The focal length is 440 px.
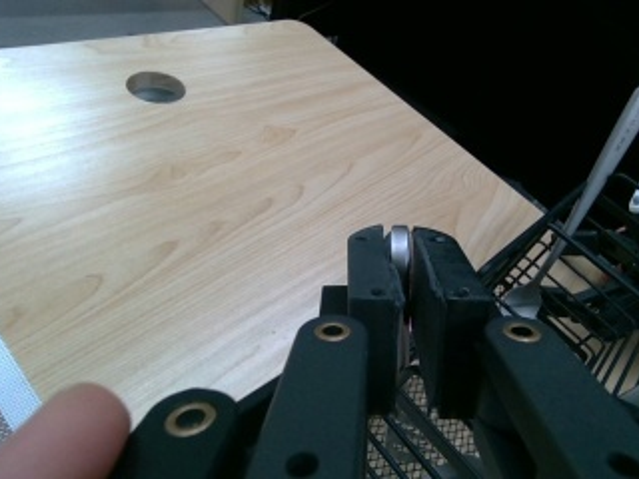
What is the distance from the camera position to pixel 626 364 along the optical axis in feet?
1.065

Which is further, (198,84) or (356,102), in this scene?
(356,102)

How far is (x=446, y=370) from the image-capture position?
0.078m

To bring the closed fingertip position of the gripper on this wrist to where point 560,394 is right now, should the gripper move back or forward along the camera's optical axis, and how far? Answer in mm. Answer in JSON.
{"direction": "back", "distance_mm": 56}

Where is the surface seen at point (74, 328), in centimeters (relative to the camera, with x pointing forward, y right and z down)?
(25.2, -13.4, 4.9)

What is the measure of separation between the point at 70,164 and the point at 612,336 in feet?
1.327

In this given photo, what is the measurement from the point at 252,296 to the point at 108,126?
19.0 centimetres

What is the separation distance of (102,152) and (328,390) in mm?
336

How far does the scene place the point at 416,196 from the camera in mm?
399

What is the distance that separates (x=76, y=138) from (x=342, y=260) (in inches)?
8.67

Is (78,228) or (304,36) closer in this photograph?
(78,228)

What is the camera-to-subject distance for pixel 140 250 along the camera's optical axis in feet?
0.965

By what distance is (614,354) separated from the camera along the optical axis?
329mm

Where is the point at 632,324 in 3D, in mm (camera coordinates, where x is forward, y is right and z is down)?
(285, 222, 60)

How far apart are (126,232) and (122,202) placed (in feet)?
0.091

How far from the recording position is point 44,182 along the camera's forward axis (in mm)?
311

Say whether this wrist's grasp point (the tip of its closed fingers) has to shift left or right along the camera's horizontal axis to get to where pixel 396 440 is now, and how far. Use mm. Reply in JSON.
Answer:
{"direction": "right", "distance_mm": 25}

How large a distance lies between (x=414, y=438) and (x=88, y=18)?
185.0 cm

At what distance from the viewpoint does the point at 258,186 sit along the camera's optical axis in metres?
0.358

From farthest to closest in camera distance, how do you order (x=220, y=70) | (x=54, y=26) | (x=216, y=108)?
(x=54, y=26) > (x=220, y=70) > (x=216, y=108)

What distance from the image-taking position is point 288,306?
0.960 ft

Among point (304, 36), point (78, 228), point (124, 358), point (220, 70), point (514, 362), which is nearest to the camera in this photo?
point (514, 362)

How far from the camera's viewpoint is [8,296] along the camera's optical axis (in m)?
0.255

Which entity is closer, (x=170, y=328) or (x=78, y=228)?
(x=170, y=328)

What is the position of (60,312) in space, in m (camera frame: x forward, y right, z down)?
(0.256, -0.143, 0.041)

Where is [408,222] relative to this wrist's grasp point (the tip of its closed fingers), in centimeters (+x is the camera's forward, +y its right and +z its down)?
(26.2, 5.8, -2.2)

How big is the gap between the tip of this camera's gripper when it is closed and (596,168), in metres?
0.197
